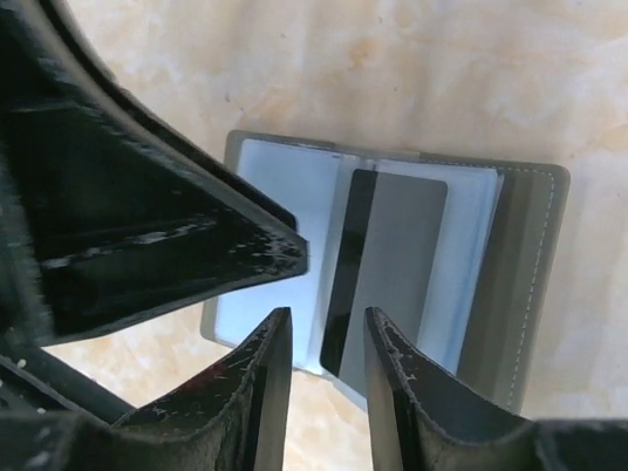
(1) I'm trying to tell which is farther from the camera, point 274,76 or point 567,123. Answer in JSON.
Solution: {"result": "point 274,76"}
(2) What is the direct line distance between point 402,338 and point 354,43? (Unit: inches) Answer in JSON.
Solution: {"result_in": 5.9}
(3) How far does the camera sit from point 34,446? (Unit: inches) Answer in JSON.
Solution: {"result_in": 1.3}
(4) If you measured straight from point 341,368 to point 567,123 with a ruler, what would you get? (Unit: inches) Answer in JSON.
Solution: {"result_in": 5.0}
(5) I'd like to know which is nearer the camera: point 402,338 or point 341,368. Answer in JSON.
Solution: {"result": "point 402,338"}
(6) What's the range from the camera to point 354,43? (Unit: inches) Answer in JSON.
Solution: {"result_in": 8.6}
(7) distance camera point 2,219
(Unit: inches) Answer in JSON.
Solution: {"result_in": 4.8}
